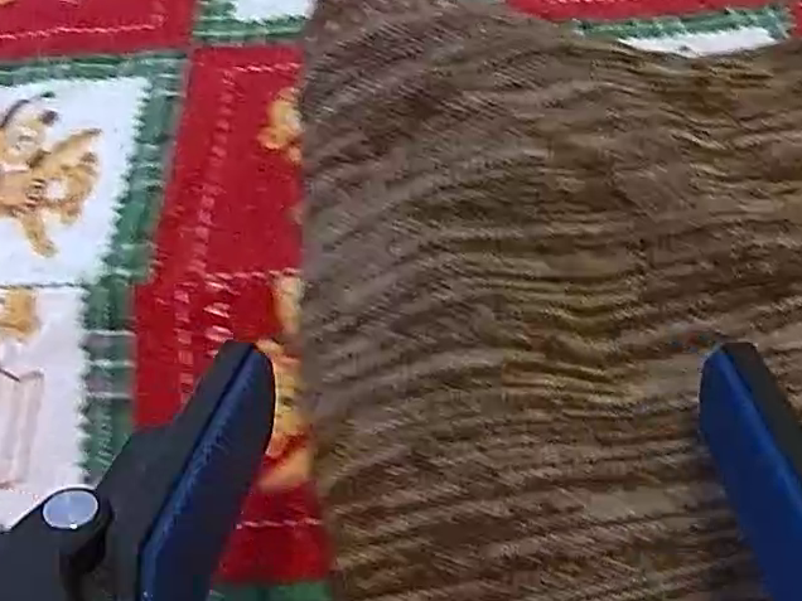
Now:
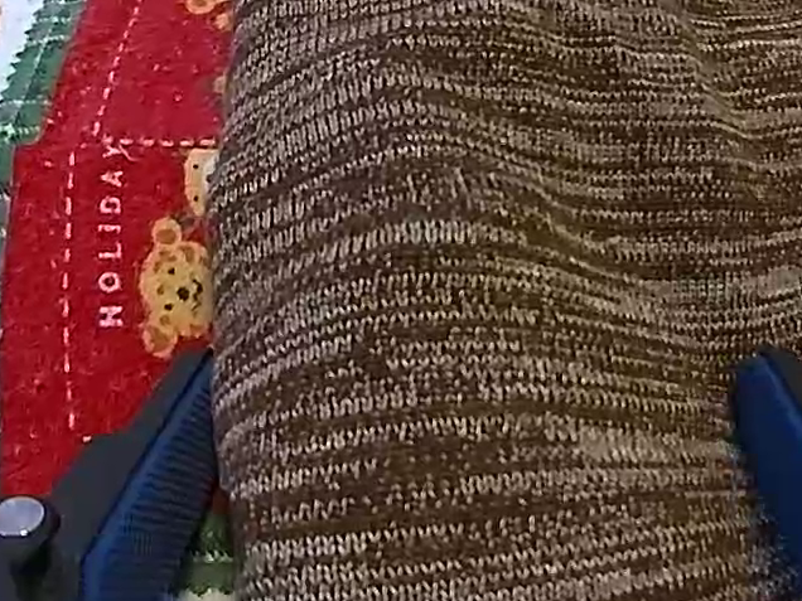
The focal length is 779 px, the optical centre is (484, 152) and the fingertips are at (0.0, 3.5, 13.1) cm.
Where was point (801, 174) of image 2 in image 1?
out of view
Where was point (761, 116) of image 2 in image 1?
[765, 203]
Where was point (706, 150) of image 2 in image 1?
[708, 244]
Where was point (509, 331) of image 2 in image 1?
[527, 428]
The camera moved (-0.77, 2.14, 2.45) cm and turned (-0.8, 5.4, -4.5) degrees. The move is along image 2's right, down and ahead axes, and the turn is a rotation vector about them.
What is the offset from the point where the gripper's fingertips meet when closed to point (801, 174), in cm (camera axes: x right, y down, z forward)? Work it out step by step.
Same point in image 1: out of view, so can't triangulate
Estimated depth ≈ 14.6 cm
Right of the camera ≈ 6.3 cm
Down from the camera ≈ 0.4 cm
Offset = (right, down, depth) - fingertips = (6.3, 0.4, 14.6) - (0.0, 3.5, 13.1) = (6.3, -3.1, 1.5) cm
Between the fingers? no
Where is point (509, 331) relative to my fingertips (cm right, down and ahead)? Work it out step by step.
Same point in image 1: (527, 428)
Lens distortion: too large to triangulate
Estimated depth ≈ 9.2 cm
Right of the camera = (x - centre x) * depth / focal length = (509 - 484) * 9.2 / 779 = 0.3 cm
Down from the camera = (y - centre y) * depth / focal length = (331 - 152) * 9.2 / 779 = 2.1 cm
Offset = (right, down, depth) - fingertips = (0.3, 2.1, 9.2) - (0.0, 3.5, 13.1) = (0.3, -1.4, -3.9) cm
Between the fingers? no
